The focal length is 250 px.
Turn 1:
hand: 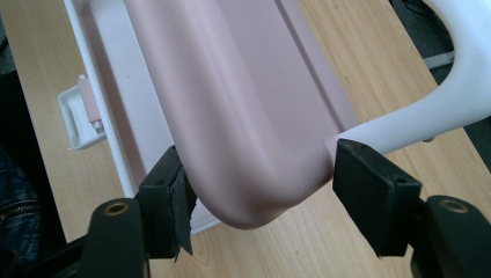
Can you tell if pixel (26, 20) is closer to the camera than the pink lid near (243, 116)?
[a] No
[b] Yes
[a]
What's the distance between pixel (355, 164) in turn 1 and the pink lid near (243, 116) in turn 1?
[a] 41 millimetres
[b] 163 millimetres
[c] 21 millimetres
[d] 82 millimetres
[a]
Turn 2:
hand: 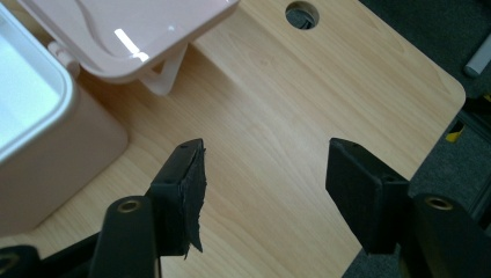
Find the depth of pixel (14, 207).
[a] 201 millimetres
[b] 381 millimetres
[a]
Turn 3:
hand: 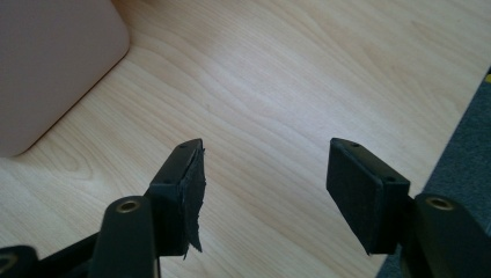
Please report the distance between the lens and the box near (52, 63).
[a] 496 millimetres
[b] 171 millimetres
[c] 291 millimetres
[b]
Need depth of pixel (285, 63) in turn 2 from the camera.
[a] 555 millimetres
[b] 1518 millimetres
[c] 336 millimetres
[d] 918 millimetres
[c]
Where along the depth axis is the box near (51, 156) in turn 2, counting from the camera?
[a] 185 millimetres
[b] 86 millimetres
[a]
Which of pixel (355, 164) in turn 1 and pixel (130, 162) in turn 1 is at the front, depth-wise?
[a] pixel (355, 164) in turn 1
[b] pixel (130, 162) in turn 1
[a]
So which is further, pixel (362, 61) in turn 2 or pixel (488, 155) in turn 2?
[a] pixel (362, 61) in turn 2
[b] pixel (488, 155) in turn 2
[b]
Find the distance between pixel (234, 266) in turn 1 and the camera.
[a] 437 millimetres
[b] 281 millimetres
[b]
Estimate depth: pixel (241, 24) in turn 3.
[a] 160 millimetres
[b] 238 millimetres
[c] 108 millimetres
[b]
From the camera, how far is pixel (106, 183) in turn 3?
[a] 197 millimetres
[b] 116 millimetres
[a]
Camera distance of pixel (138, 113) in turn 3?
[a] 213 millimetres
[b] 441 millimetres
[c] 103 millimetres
[a]
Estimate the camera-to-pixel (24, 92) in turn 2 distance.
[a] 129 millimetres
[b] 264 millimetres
[b]
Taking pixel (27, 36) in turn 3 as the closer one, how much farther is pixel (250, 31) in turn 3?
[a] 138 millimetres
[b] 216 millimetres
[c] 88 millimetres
[c]
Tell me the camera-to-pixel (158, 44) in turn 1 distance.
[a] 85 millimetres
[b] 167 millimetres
[a]
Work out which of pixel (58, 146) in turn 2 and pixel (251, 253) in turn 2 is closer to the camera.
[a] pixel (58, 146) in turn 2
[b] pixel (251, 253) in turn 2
[a]
